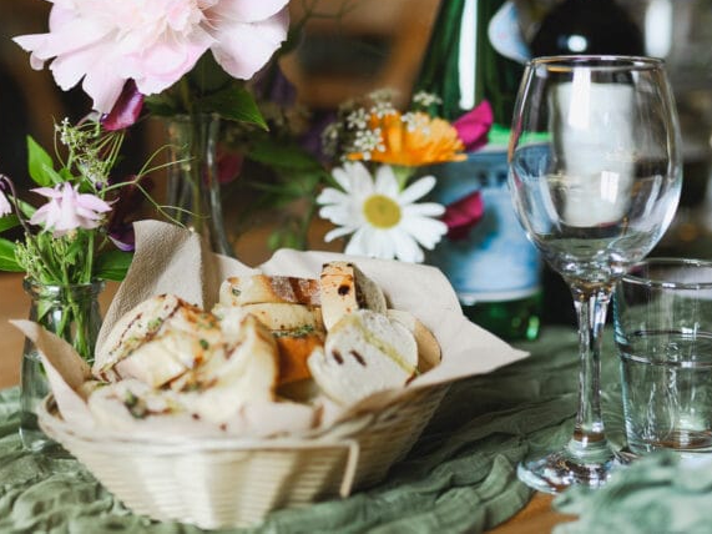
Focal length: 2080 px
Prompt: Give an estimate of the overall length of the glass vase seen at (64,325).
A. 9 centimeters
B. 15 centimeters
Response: A

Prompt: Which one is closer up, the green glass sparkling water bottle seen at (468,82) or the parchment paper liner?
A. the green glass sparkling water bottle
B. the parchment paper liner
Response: B

